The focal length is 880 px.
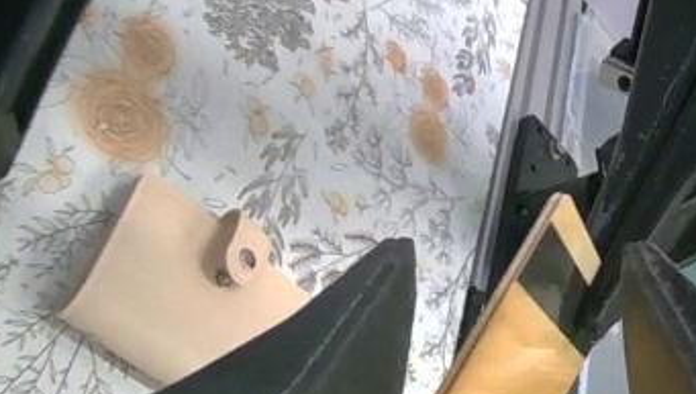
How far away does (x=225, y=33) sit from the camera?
475 mm

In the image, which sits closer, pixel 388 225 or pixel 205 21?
pixel 205 21

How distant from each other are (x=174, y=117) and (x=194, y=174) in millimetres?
28

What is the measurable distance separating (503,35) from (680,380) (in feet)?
2.072

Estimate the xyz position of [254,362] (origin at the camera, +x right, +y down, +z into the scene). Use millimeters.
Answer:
(-9, 17, 95)

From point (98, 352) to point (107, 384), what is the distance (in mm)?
13

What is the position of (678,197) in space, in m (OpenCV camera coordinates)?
(0.080, 0.000, 0.202)

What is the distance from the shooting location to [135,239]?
1.257ft

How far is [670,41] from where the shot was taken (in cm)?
20.4

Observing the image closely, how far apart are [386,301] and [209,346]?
0.286 meters

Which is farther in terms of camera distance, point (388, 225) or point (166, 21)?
point (388, 225)

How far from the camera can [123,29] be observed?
42.9 cm

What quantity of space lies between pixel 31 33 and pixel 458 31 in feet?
1.184

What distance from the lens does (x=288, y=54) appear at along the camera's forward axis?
0.503 metres

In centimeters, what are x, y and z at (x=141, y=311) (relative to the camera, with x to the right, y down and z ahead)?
(-7.8, 4.4, 37.5)

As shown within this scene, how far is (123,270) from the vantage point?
375 millimetres

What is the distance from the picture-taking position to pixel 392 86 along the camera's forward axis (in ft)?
1.847

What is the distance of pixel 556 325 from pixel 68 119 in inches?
10.33

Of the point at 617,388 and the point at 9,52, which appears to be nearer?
the point at 9,52

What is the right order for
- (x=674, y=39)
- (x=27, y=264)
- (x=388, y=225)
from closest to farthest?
(x=674, y=39) < (x=27, y=264) < (x=388, y=225)

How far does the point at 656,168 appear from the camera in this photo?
204 millimetres

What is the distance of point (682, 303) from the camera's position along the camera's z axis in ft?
0.339

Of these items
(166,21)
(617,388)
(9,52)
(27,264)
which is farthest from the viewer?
(617,388)
